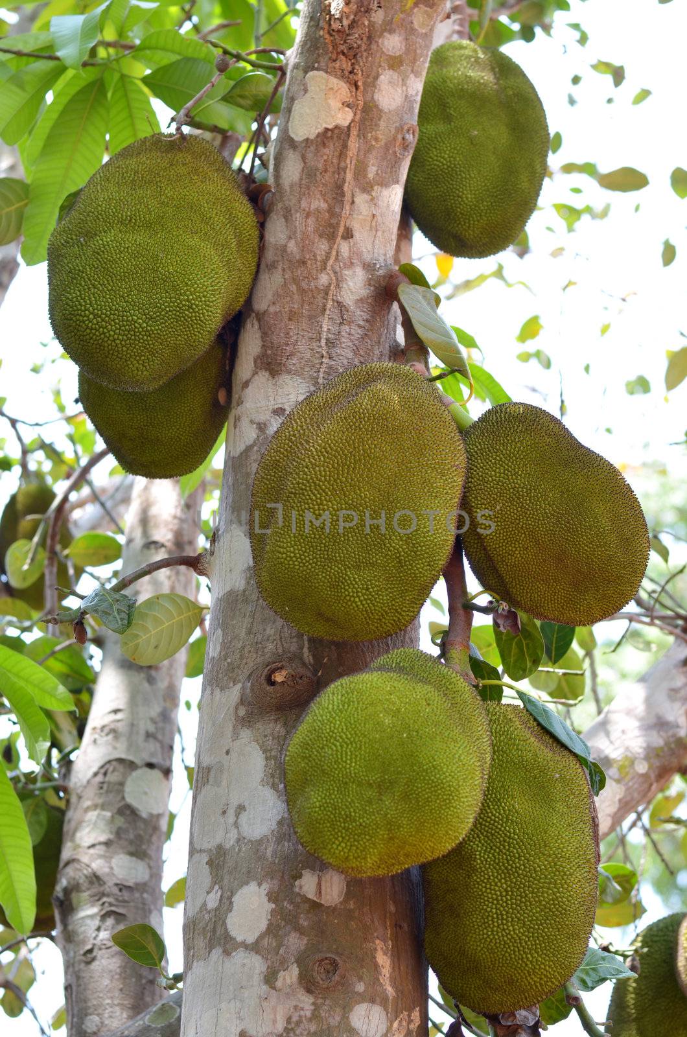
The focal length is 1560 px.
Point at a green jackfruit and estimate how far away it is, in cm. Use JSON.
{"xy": [516, 876], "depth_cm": 204.7}
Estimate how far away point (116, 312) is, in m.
2.290
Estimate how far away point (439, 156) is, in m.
2.942
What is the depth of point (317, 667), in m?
2.180
